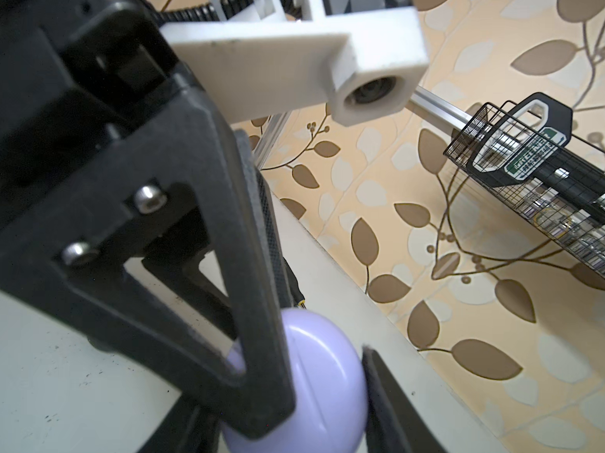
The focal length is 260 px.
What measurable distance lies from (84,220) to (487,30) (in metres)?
0.765

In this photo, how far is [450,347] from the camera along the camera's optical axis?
1.932ft

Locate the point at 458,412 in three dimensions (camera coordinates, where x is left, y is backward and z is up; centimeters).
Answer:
(-29.8, -52.7, -33.4)

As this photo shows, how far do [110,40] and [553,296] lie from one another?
0.688 m

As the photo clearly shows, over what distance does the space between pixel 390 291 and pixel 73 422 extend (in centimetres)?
60.4

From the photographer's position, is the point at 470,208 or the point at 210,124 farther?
the point at 470,208

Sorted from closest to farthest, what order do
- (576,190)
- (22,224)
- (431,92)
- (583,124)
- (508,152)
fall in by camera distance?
(22,224) → (576,190) → (508,152) → (583,124) → (431,92)

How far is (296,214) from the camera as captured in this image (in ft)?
2.623

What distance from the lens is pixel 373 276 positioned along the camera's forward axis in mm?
677

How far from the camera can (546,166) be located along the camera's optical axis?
387mm

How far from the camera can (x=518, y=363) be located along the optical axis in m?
0.531

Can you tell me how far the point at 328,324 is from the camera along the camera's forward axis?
0.288 ft

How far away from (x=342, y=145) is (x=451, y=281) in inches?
16.06

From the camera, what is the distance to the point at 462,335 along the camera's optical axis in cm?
57.7

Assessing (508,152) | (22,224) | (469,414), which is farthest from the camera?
(469,414)

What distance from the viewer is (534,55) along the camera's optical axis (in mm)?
519

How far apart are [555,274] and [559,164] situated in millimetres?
228

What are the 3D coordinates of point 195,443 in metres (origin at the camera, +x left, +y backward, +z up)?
(0.028, -0.068, -0.053)

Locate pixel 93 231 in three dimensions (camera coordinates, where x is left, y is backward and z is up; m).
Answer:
(0.050, -0.060, -0.001)

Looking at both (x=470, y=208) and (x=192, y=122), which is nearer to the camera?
(x=192, y=122)

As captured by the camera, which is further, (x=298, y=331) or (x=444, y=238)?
(x=444, y=238)

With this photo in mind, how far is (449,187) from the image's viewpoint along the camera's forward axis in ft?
1.927
